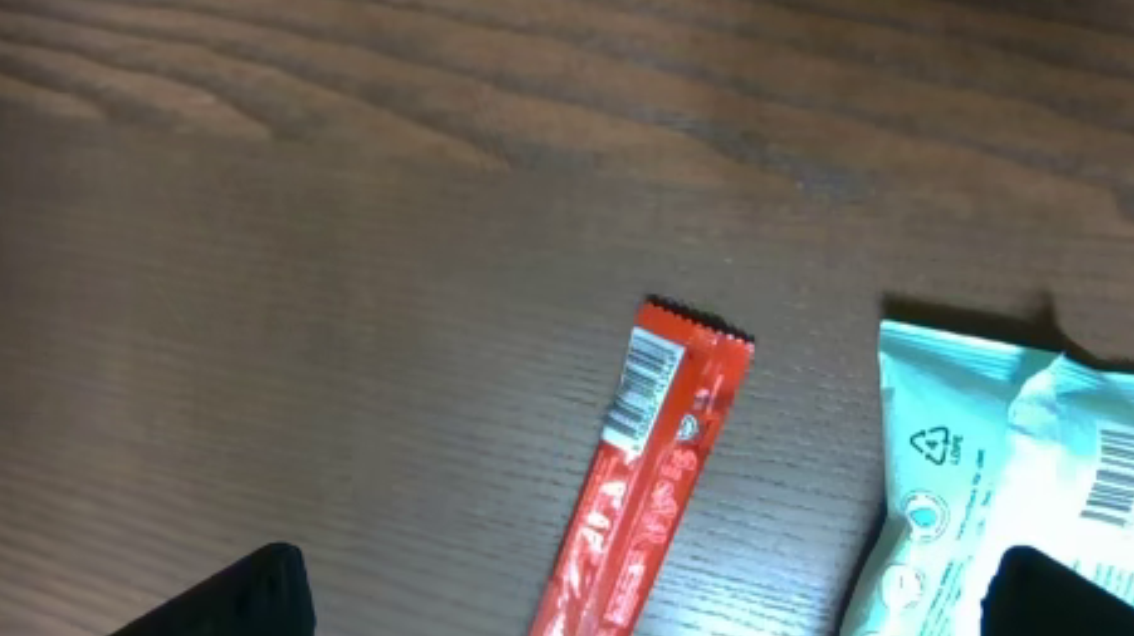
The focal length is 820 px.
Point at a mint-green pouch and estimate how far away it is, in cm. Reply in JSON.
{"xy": [1049, 453], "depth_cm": 19.3}
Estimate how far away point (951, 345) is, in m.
0.207
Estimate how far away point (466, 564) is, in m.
0.252
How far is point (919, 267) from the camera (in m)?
0.217
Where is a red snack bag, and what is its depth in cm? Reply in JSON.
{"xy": [687, 363], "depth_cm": 22.5}
